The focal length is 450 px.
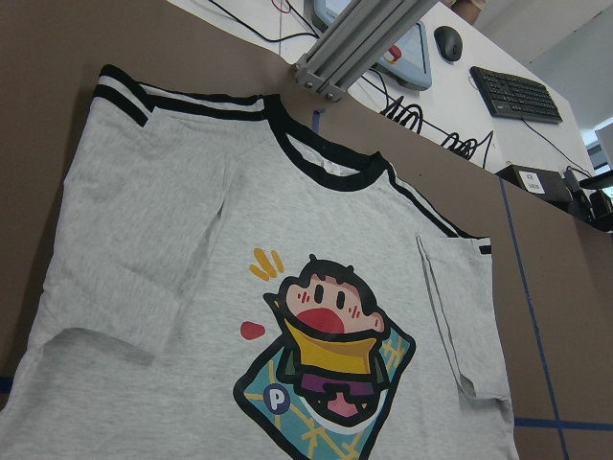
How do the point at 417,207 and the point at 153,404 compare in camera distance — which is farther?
the point at 417,207

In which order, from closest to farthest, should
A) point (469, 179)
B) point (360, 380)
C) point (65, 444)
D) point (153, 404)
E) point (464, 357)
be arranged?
point (65, 444), point (153, 404), point (360, 380), point (464, 357), point (469, 179)

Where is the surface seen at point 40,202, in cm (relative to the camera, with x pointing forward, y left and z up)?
(32.9, 19.7, 2.2)

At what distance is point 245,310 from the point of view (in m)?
0.389

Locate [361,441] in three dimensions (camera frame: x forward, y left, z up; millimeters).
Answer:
(404, -49, -190)

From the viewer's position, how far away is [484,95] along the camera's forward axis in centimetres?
114.7

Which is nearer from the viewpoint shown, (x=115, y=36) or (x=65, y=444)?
(x=65, y=444)

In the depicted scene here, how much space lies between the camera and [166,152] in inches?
15.97

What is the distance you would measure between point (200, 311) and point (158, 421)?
87 mm

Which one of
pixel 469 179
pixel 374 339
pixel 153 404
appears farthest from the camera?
pixel 469 179

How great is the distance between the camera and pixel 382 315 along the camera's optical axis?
48.3 centimetres

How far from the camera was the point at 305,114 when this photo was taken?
54.2 cm

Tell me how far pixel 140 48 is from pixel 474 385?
0.512 meters

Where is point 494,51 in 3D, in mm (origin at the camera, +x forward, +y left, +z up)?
(1349, -569, 550)

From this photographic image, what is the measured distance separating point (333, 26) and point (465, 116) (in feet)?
2.114

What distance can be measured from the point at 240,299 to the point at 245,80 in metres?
0.259

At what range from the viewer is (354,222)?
51.7 centimetres

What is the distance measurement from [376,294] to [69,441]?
0.316m

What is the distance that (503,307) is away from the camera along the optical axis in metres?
0.629

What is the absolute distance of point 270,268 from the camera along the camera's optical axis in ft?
1.383

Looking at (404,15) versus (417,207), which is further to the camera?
(417,207)

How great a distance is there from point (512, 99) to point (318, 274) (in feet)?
3.388

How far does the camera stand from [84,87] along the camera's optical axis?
0.387 metres
